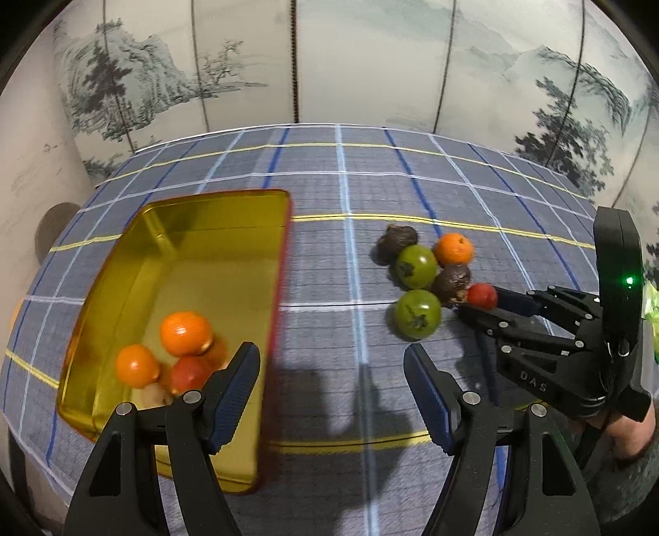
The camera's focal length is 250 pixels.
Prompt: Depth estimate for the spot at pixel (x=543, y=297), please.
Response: 6 inches from the camera.

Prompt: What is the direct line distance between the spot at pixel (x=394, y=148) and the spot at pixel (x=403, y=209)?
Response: Best guess: 8 inches.

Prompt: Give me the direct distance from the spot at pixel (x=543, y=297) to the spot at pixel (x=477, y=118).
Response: I get 33 inches.

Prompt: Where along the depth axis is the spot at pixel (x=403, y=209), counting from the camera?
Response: Close to 11 inches.

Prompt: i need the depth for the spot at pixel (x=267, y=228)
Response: Close to 10 inches.

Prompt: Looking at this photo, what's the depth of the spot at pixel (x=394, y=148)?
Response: The spot at pixel (x=394, y=148) sits about 16 inches away.

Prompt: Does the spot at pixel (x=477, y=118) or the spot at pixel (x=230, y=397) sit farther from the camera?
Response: The spot at pixel (x=477, y=118) sits farther back.

